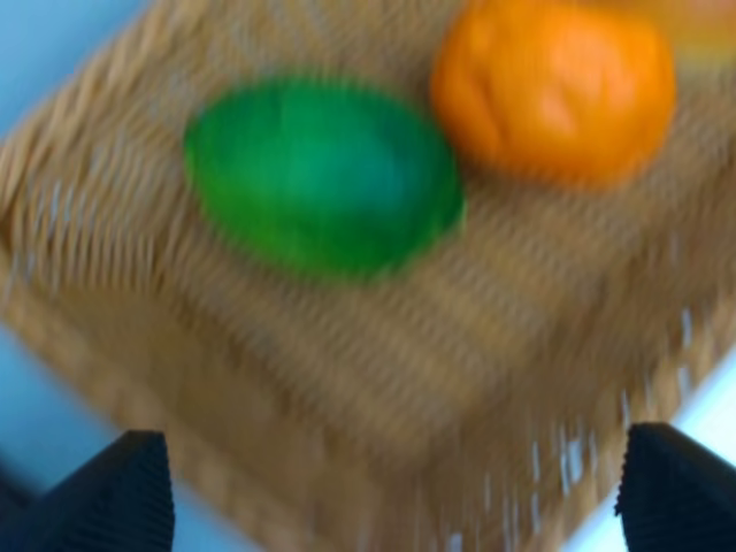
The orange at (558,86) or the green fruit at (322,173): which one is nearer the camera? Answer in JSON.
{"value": "orange"}
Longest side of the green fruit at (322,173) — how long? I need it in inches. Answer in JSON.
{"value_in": 3.4}
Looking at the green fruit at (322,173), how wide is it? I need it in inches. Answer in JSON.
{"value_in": 2.3}
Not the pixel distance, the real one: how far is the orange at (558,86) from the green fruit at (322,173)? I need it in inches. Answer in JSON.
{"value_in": 2.7}
